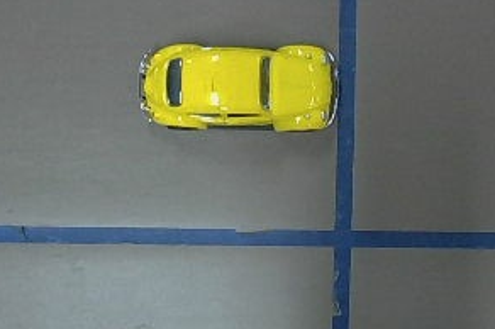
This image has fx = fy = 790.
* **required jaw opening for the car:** 4.2 cm.
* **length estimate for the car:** 11.1 cm.
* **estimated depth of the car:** 43.0 cm.
